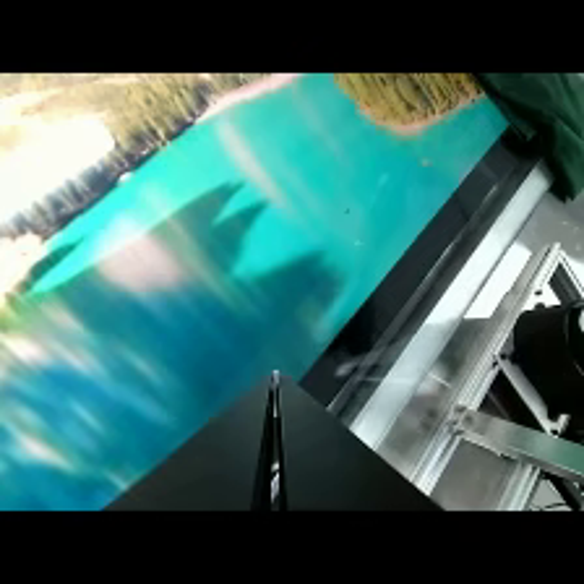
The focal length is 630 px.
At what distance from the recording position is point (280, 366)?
0.638 m

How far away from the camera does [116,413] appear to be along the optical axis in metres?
0.537

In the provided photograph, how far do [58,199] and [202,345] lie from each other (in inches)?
7.22

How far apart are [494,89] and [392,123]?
201mm

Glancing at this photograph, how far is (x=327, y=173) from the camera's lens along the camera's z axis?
72.4cm

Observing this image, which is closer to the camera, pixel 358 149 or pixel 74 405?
pixel 74 405

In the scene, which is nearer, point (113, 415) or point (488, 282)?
point (113, 415)

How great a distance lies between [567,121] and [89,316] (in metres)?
0.761

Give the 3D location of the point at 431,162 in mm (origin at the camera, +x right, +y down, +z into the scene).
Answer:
(211, -185, 830)

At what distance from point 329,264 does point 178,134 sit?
0.215 m

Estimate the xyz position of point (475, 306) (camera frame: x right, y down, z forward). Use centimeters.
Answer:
(26.1, 0.5, 80.2)

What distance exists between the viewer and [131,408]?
54.5 cm

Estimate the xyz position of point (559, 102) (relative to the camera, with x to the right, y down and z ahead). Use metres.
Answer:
(0.422, -0.293, 0.921)

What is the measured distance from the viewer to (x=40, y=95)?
1.810 feet

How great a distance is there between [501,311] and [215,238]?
0.417 meters

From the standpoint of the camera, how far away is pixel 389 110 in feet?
2.634

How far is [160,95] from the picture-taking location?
0.621m

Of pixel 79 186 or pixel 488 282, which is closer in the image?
pixel 79 186

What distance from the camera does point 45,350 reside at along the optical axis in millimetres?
514

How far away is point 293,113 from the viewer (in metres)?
0.712

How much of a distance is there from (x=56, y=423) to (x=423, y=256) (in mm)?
485
